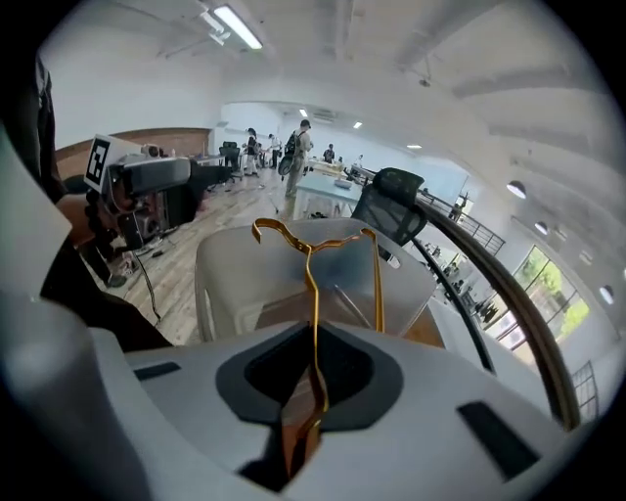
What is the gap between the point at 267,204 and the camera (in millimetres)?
2727

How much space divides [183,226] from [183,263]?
768 millimetres

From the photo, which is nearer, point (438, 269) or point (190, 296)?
point (438, 269)

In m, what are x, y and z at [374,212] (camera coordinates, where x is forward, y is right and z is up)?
(0.885, 0.387, 0.215)

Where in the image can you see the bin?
(226, 265)

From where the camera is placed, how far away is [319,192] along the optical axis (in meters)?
1.45

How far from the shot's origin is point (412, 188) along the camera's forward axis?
2.027ft

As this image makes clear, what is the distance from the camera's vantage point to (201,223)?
174.9cm

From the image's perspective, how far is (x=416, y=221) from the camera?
2.064ft

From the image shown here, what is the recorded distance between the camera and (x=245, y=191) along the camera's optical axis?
3015 mm

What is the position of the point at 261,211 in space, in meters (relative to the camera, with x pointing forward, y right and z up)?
(2.422, -0.894, 0.599)

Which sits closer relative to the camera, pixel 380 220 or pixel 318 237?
pixel 318 237

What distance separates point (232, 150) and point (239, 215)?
2.01m

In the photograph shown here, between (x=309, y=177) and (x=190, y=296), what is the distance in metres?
1.87

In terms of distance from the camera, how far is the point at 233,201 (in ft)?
8.26

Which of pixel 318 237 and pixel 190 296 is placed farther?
pixel 190 296

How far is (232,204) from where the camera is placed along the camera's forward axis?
2.38 m

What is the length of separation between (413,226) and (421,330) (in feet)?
1.55
